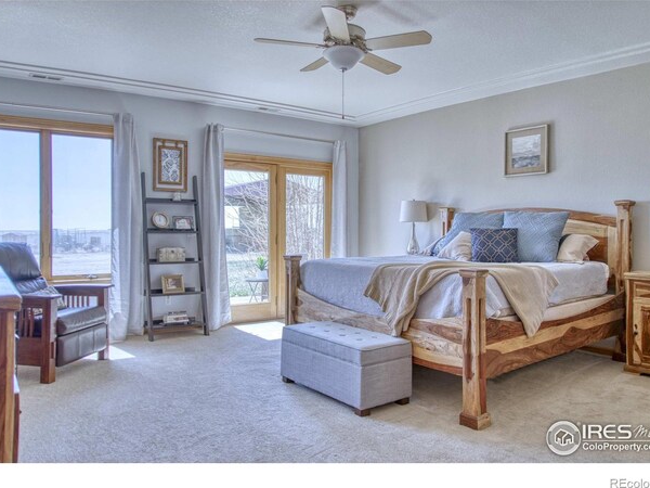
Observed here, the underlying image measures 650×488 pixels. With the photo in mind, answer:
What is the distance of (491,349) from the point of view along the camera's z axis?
2.89 m

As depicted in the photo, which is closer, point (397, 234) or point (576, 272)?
point (576, 272)

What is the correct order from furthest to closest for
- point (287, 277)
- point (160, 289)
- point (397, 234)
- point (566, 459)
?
1. point (397, 234)
2. point (160, 289)
3. point (287, 277)
4. point (566, 459)

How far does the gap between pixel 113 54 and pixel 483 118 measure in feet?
12.2

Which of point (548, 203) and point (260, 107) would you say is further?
point (260, 107)

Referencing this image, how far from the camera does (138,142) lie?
17.2 feet

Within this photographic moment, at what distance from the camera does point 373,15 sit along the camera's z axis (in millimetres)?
3364

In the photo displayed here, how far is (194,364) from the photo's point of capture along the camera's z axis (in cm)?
406

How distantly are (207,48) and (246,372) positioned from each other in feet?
8.60

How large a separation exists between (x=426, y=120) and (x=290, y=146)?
5.73 ft

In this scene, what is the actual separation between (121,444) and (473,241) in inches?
130

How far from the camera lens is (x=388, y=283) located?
11.0 feet

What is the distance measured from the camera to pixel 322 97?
5.44 m

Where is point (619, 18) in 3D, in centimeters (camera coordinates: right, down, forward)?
(203, -155, 333)

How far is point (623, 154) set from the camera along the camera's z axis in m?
4.21

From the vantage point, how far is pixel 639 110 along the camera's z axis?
4.11 meters

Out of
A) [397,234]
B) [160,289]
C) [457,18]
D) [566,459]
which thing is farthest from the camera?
[397,234]

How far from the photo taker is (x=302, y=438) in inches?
102

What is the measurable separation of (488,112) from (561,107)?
0.81 meters

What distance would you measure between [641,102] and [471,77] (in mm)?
1461

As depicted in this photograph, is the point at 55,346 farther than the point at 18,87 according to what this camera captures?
No

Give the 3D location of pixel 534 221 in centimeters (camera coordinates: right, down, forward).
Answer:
(193, -20, 445)

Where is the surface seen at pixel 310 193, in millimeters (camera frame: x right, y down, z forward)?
(-197, -681, 6578)
